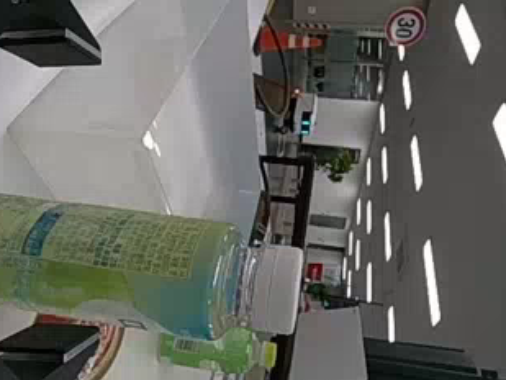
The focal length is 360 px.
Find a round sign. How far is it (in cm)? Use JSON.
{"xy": [405, 28], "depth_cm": 427.1}
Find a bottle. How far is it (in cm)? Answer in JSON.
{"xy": [128, 267], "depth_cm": 15.0}
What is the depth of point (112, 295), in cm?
15.1
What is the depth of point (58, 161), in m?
0.219
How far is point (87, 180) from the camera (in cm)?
22.7
